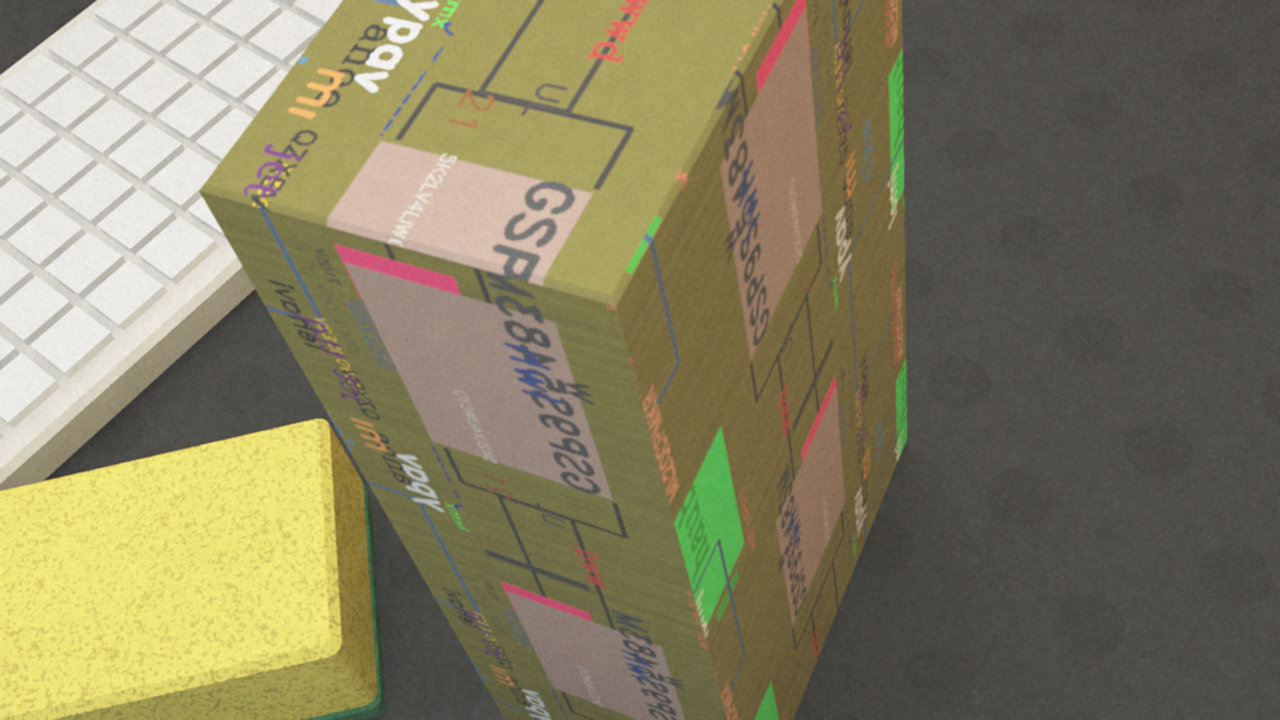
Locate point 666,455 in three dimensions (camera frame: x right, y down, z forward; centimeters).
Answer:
(0.4, 1.3, 20.7)

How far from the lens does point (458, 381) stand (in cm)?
21.1

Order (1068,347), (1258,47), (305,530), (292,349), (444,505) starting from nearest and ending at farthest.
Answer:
1. (292,349)
2. (444,505)
3. (305,530)
4. (1068,347)
5. (1258,47)

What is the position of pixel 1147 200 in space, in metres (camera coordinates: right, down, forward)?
(0.135, -0.042, 0.403)

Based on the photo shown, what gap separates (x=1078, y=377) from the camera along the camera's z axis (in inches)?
14.74

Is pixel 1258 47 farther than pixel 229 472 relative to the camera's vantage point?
Yes

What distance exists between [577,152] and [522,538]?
0.267ft

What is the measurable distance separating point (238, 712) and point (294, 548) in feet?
0.125

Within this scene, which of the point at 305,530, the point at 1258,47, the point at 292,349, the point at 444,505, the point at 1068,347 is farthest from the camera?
the point at 1258,47

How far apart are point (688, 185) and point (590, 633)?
112 mm

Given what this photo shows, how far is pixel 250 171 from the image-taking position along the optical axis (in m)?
0.197

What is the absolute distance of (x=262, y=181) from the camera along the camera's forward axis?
19.6 centimetres

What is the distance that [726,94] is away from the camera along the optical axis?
0.633 feet

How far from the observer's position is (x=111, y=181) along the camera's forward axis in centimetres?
44.2

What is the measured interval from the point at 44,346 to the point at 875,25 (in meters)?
0.262

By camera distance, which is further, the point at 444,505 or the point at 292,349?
the point at 444,505

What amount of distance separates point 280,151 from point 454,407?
4.5 centimetres

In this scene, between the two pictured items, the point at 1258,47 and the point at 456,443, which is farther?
the point at 1258,47

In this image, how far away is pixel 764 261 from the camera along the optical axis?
0.225 meters

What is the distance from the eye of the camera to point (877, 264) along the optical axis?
293 mm

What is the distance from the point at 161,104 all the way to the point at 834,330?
0.875 ft

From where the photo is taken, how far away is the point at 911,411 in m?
0.376

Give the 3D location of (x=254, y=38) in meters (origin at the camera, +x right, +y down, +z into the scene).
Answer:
(-0.119, -0.100, 0.469)
